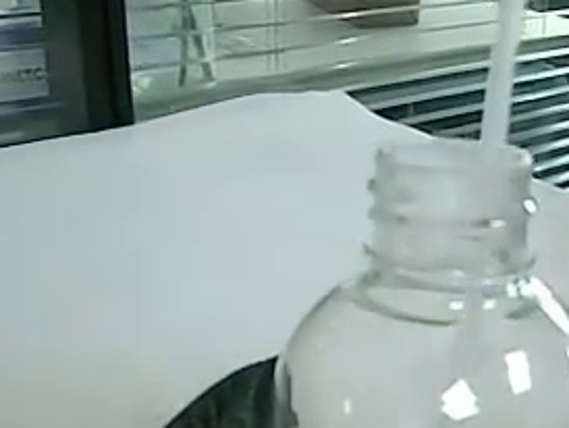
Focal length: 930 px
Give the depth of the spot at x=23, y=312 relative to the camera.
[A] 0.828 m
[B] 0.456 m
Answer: B
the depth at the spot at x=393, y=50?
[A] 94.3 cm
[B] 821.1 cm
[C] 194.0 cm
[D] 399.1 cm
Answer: A
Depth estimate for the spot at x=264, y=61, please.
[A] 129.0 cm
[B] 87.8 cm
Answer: B
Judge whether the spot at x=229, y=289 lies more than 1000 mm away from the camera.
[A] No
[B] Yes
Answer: A
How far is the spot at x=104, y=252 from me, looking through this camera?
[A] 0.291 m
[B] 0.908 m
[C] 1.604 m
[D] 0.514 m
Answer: D
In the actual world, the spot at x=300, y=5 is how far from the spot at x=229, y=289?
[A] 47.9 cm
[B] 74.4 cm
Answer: A
